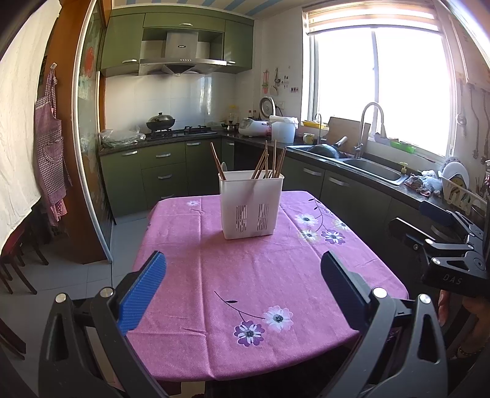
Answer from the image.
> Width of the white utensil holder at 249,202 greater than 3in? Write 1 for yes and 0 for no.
1
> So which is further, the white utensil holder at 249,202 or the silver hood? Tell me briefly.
That's the silver hood.
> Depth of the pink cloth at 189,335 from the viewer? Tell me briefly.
Its depth is about 9.1in.
